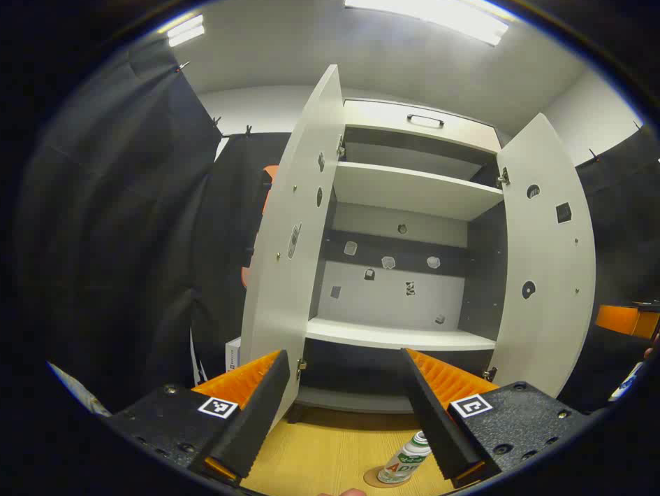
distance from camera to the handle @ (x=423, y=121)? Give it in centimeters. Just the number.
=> 51.7
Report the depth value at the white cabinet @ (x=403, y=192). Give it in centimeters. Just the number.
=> 61.0
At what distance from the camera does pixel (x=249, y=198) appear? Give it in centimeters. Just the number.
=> 104.4
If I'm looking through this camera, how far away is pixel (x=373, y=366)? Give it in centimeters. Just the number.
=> 61.6
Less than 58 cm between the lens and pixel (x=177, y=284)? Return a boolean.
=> false
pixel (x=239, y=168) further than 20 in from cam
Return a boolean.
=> true
